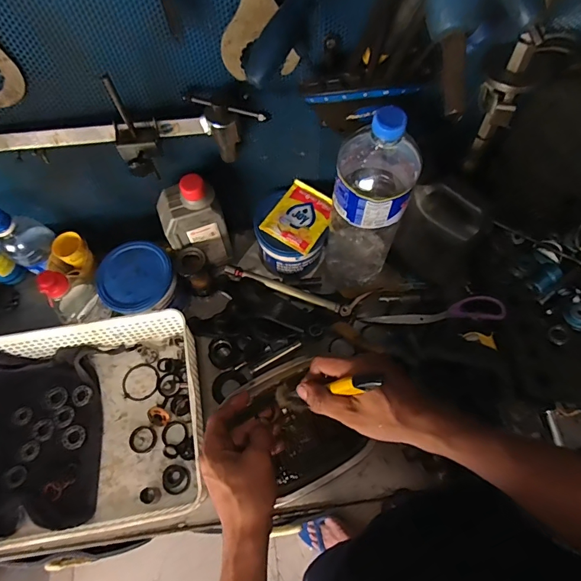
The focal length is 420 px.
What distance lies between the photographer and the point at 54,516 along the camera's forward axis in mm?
497

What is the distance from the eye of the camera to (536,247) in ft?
1.980

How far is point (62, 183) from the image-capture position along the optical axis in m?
0.548

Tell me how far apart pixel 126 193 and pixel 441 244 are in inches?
16.92

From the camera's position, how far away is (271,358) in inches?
24.00

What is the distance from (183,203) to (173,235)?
0.049m

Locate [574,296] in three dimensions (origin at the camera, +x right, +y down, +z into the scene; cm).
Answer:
(39.2, 0.9, 57.4)

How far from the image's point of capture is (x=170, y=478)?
0.529m

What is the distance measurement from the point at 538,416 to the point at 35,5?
0.717 m

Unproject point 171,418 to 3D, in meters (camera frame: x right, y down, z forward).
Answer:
(-0.161, 0.173, 0.562)

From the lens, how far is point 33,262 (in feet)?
1.977

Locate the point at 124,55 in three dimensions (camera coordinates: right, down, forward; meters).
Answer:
(-0.162, -0.229, 0.406)

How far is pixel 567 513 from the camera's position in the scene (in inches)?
13.97

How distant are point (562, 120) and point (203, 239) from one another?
46.4cm

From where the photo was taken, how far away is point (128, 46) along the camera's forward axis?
40.0cm

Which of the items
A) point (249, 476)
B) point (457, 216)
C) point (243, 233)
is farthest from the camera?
point (243, 233)

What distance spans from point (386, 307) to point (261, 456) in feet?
0.991

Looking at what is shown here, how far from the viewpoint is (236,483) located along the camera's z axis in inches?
15.94

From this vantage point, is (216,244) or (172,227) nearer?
(172,227)

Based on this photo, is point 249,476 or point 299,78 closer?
point 249,476

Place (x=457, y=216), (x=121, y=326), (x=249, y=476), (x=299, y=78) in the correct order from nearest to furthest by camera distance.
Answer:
(x=249, y=476), (x=299, y=78), (x=457, y=216), (x=121, y=326)

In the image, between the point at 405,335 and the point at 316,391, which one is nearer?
the point at 316,391

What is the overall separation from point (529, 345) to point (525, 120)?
0.904ft
